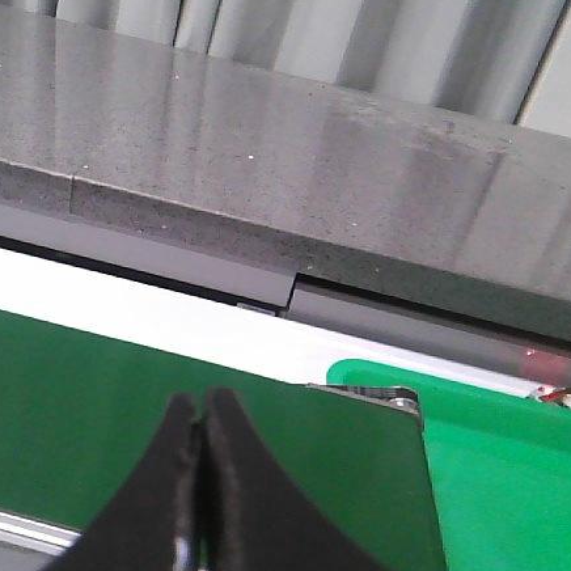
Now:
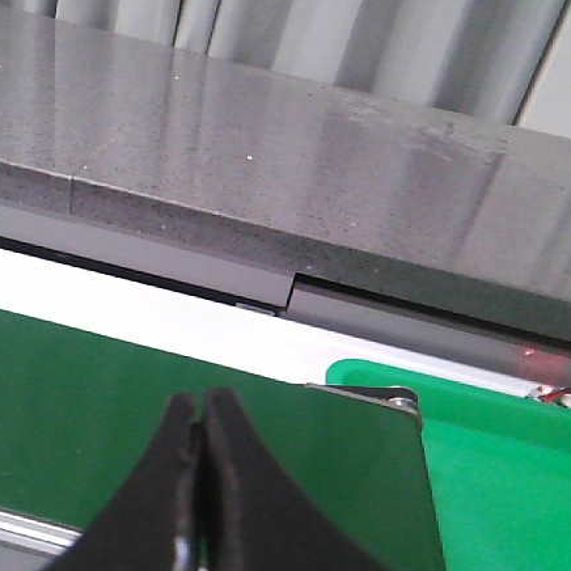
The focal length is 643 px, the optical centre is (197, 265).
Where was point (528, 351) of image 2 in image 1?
[529, 351]
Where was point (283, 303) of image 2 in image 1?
[284, 303]
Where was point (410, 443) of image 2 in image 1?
[411, 443]
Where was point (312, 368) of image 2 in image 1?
[313, 368]
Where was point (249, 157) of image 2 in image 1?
[250, 157]
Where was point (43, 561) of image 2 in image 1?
[43, 561]
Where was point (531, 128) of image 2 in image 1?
[532, 128]
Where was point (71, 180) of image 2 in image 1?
[72, 179]
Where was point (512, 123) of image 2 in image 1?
[513, 123]
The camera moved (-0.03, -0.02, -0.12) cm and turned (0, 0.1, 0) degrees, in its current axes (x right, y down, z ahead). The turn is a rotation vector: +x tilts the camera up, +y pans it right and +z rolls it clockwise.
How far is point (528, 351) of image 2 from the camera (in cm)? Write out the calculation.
Match in image 1: (529, 351)
Lens distortion: small
With the camera's turn undone = (529, 351) rotated by (0, -0.1, 0) degrees = (528, 351)
Disparity in x = 528 - 528 = 0 px, too small to triangulate
Depth ~ 59.7 cm
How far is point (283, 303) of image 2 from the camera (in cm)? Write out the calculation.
Match in image 1: (284, 303)
Lens distortion: small
With the camera's turn undone = (284, 303) rotated by (0, -0.1, 0) degrees = (283, 303)
Disparity in x = 283 - 283 = 0 px, too small to triangulate
Depth ~ 62.3 cm
